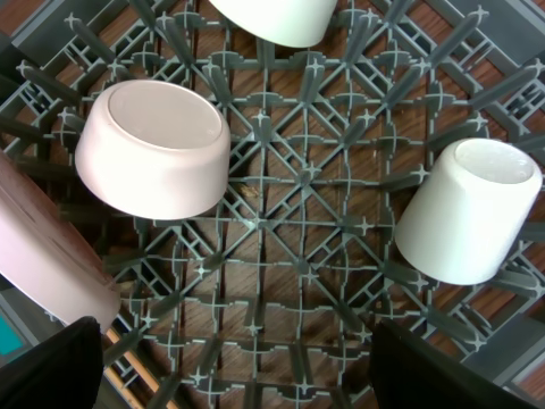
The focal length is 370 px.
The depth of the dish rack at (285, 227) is 34.2 cm.
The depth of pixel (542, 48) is 30.9 cm.
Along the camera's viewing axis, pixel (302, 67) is 34.7 cm out.
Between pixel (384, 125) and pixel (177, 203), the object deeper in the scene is pixel (384, 125).
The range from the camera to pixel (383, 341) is 9.2 cm.
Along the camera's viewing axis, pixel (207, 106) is 27.7 cm out.
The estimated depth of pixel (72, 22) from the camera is 26.2 cm.
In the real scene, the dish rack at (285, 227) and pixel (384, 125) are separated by 12.7 cm, point to point.
